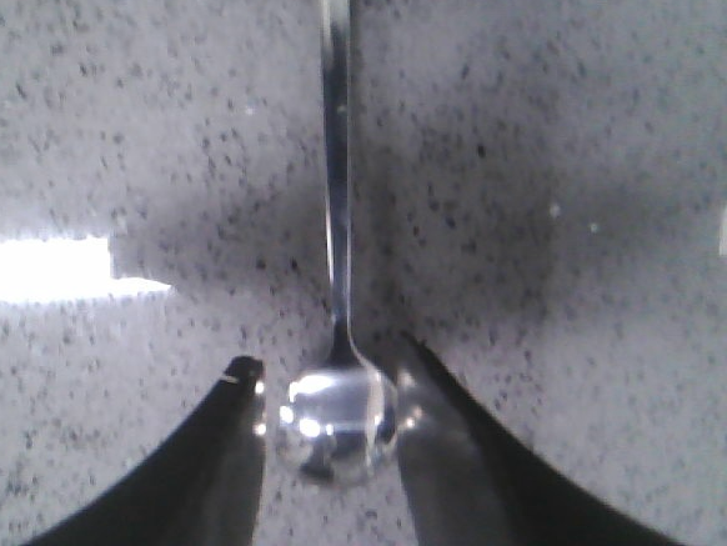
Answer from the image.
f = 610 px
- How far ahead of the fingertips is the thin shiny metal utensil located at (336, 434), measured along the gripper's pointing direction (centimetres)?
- 4.2 cm
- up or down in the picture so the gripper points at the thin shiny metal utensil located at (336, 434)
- Down
